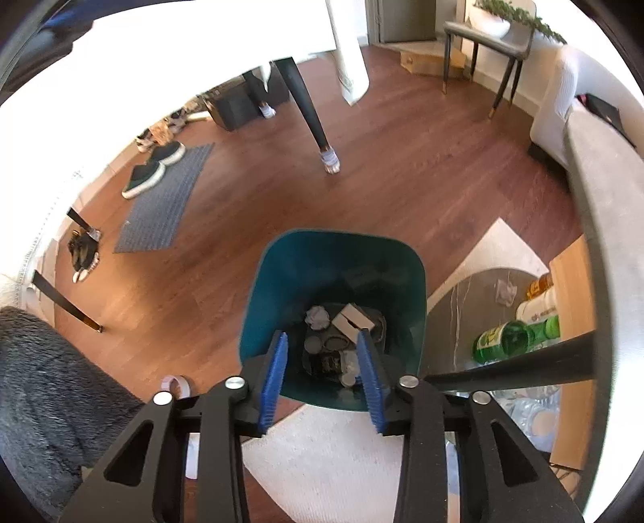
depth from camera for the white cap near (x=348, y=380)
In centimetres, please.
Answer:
48.9 centimeters
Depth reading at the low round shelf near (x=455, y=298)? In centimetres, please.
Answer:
42.9 centimeters
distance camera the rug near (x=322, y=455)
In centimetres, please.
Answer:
44.6 centimeters
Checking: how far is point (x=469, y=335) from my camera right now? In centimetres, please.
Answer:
39.4 centimeters
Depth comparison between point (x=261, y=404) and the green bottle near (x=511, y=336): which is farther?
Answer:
The green bottle near (x=511, y=336)
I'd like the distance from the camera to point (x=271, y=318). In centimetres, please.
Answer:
39.2 centimeters
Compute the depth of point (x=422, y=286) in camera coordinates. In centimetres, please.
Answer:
29.6 centimeters
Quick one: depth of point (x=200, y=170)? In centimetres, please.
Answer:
89.7 centimeters
